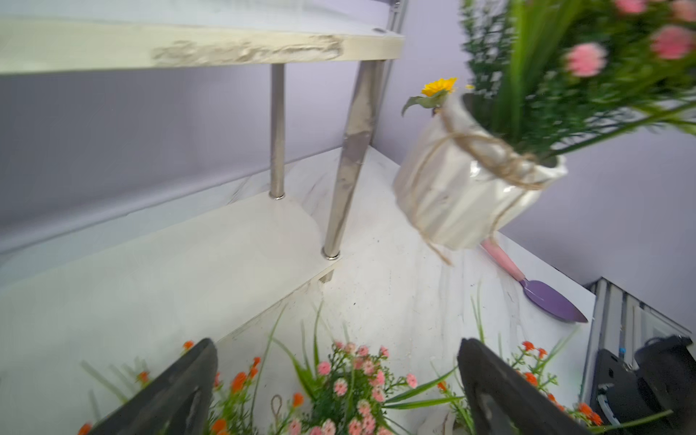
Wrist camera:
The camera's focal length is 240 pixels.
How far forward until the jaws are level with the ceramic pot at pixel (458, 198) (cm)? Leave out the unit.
9.0

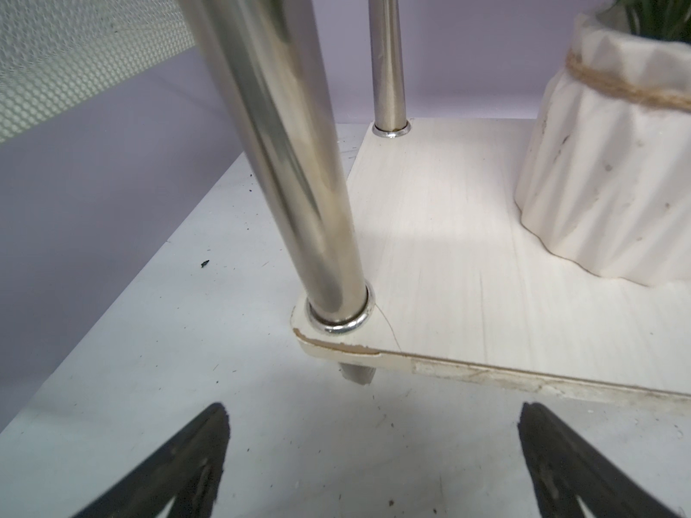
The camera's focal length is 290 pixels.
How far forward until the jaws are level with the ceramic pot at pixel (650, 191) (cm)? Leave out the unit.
3.8

